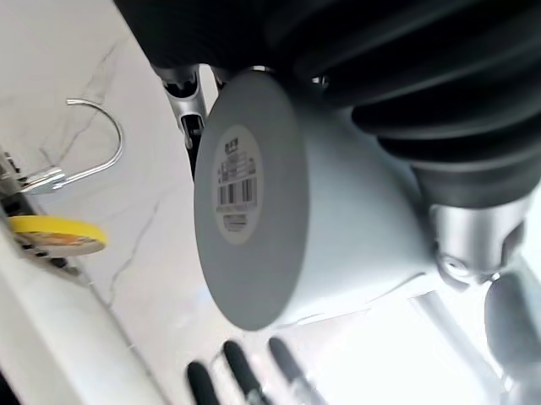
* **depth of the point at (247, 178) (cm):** 8
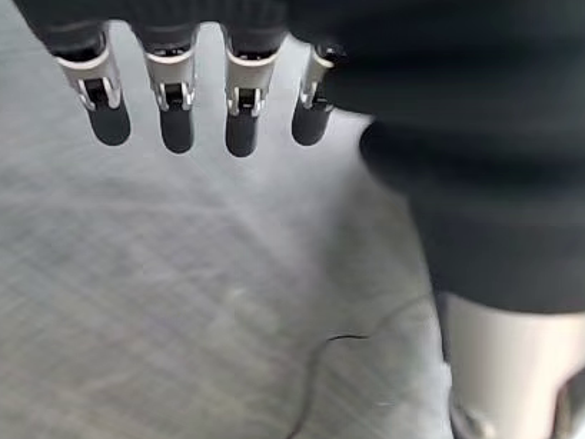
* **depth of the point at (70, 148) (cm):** 68
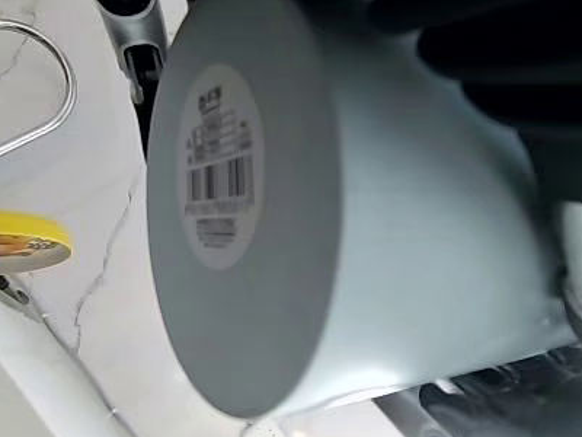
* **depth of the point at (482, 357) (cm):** 9
